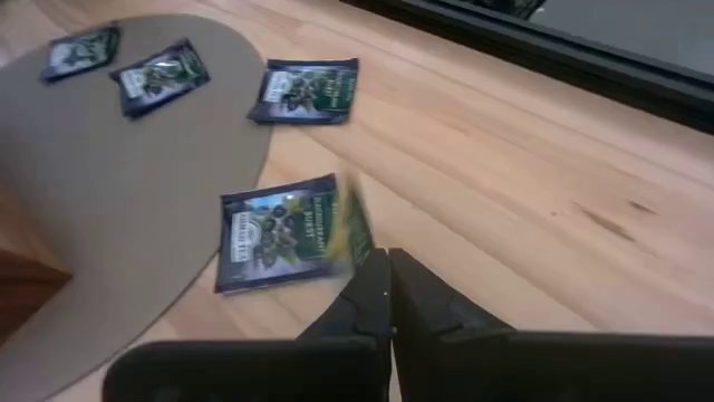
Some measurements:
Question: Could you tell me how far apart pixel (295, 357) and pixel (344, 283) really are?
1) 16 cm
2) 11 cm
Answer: 1

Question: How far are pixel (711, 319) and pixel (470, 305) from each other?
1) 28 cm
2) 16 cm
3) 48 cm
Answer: 2

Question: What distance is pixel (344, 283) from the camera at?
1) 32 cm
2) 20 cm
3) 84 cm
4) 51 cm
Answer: 2

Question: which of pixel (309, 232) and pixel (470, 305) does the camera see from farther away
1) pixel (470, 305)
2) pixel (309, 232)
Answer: 2

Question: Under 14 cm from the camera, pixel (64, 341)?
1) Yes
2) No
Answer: 2

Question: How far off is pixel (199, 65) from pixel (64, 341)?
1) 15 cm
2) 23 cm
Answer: 2

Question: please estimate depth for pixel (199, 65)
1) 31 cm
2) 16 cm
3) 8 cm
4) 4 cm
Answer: 1

